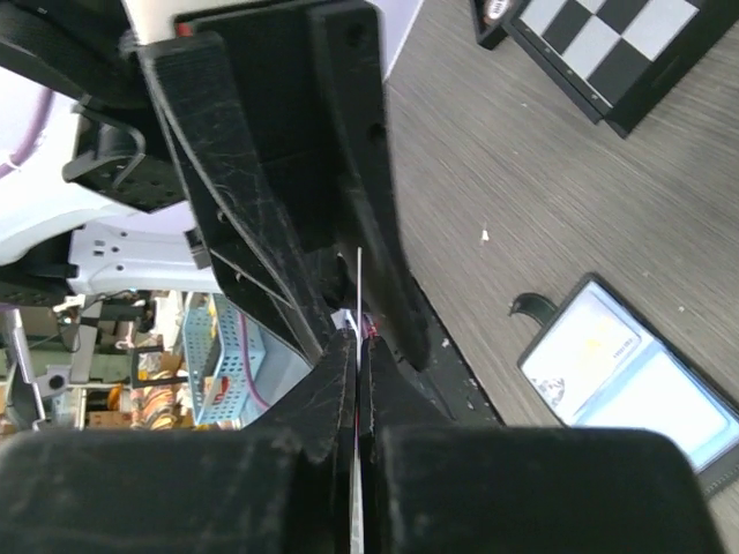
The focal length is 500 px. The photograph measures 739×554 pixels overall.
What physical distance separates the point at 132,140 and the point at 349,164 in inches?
6.17

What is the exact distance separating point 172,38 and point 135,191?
0.553 feet

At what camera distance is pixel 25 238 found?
1.205ft

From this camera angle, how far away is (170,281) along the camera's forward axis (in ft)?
1.605

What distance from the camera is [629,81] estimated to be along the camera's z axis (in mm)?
338

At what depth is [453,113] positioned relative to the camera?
558mm

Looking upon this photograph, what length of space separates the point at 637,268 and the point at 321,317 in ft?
0.938

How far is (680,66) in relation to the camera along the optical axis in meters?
0.335

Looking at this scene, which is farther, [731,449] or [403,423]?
[731,449]

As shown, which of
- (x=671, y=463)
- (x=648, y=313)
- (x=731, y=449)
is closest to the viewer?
(x=671, y=463)

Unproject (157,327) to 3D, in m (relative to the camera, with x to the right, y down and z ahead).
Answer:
(-0.627, 0.148, 1.473)

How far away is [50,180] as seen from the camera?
30.5cm

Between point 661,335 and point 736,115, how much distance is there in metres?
0.148

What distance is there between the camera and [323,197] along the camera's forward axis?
7.98 inches

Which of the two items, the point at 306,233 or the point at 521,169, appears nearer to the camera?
the point at 306,233

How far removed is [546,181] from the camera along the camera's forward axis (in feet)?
1.425

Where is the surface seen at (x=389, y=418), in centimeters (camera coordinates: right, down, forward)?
(0.3, 2.3, 8.0)
